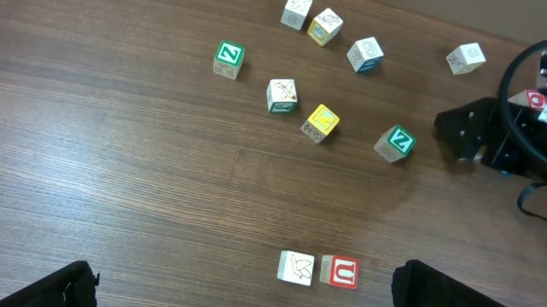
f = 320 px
The pale cube near (294, 272) on the left side of the tool? Write 1 for yes and 0 for no.
Answer:
0
Would a 20 cm advance of the TCP along its approach vector fall short of the neighbour cube near (230, 54)? Write 1 for yes and 0 for no.
Answer:
1
Exercise: find the lateral displacement from the fingertips to the neighbour cube near (230, 54).
Answer:
2.2 cm left.
